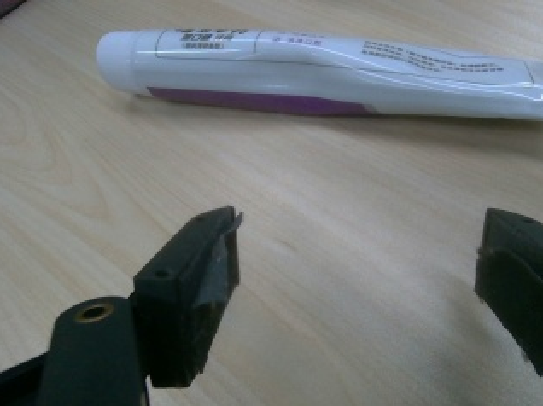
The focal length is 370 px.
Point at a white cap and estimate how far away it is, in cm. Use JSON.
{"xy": [115, 53], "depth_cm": 16.2}
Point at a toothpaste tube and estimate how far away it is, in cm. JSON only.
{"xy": [292, 72], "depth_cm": 14.9}
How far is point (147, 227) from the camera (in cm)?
14.9
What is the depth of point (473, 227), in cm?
13.1
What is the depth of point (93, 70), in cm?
20.4
